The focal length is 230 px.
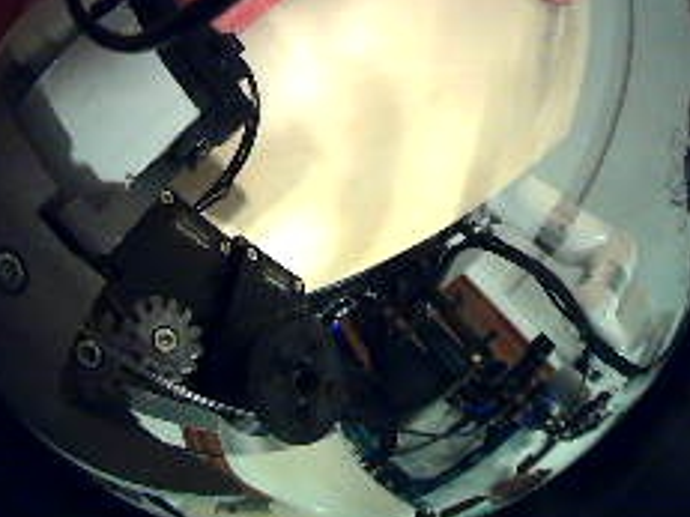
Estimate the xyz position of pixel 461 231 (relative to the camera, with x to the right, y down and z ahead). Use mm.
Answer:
(217, -33, 418)

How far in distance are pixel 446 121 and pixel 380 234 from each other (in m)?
0.099

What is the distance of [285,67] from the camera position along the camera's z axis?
60mm

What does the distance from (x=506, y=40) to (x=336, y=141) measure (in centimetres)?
16.3

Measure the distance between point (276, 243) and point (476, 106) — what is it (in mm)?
171

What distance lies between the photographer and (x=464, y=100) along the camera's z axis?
4.68 inches

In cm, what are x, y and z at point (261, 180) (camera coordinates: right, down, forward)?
(-3.9, -3.3, 9.8)

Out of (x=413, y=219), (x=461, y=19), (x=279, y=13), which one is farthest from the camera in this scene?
(x=413, y=219)

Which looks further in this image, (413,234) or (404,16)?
(413,234)

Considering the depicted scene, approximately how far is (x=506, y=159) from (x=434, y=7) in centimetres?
22.7

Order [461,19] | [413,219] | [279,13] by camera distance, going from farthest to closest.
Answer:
[413,219] → [461,19] → [279,13]

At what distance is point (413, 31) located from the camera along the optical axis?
6.7 cm

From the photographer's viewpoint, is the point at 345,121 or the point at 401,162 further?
the point at 401,162

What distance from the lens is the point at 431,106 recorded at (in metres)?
0.109

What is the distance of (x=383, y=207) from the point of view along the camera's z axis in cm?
16.1

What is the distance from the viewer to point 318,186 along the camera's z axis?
0.383 feet

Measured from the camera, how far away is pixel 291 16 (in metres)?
0.044

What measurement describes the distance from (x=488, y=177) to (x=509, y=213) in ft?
0.547

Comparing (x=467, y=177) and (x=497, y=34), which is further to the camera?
(x=467, y=177)

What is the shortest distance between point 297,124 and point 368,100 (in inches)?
1.48

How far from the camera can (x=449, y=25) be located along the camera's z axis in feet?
0.230

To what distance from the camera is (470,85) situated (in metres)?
0.111

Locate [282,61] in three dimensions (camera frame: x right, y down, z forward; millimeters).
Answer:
(-23, -68, 57)
